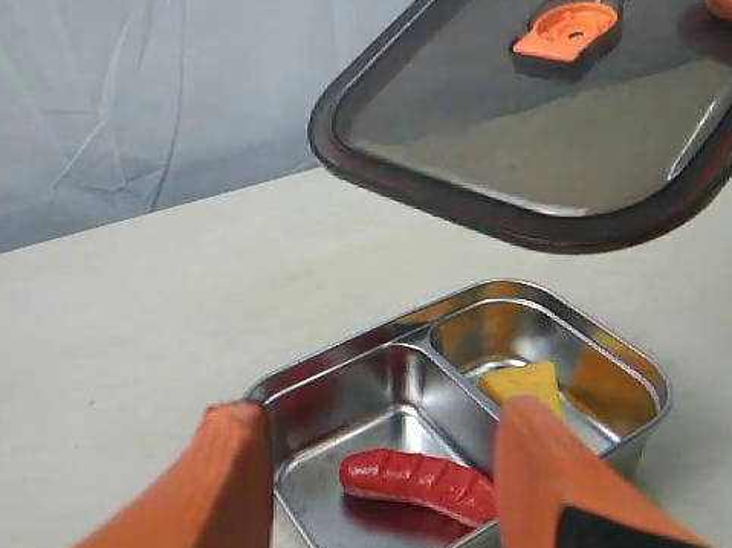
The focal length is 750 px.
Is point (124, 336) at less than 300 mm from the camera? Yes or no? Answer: No.
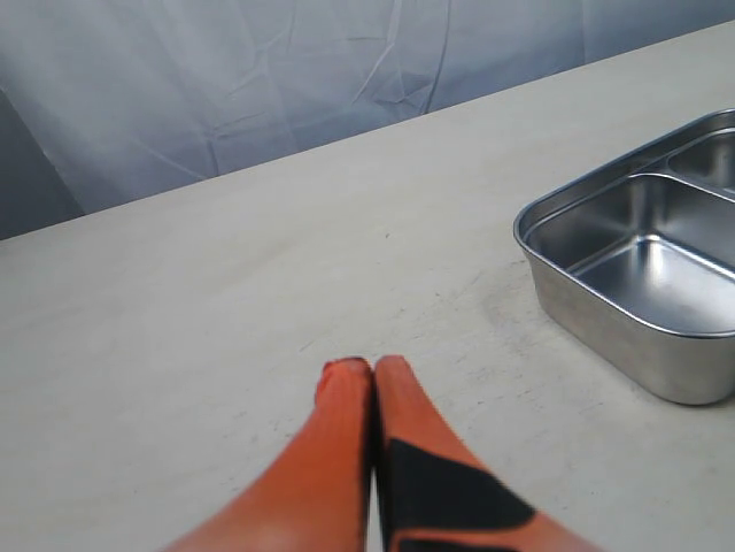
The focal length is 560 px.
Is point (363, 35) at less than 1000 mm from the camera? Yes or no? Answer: Yes.
